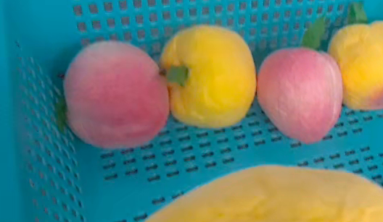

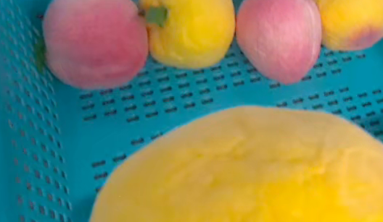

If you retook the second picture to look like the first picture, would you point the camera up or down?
up

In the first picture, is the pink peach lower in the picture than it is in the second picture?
yes

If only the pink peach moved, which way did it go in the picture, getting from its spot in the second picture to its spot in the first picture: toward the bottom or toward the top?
toward the bottom

